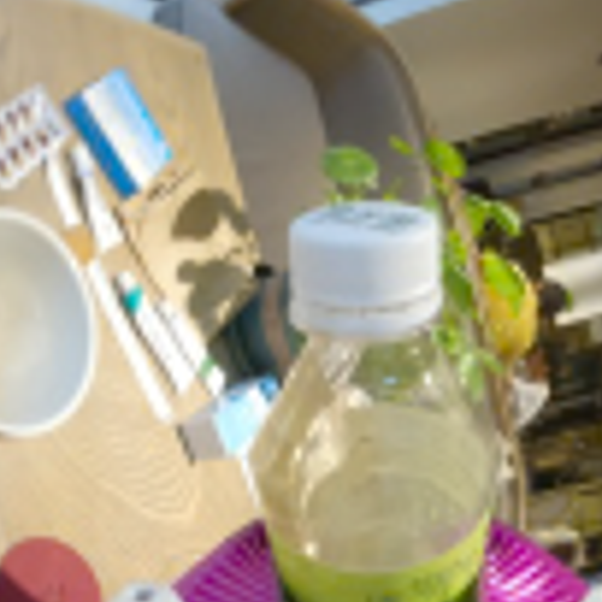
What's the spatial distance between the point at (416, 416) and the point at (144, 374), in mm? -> Around 353 mm
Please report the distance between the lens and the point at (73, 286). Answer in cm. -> Around 22 cm
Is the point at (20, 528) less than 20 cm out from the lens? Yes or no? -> No
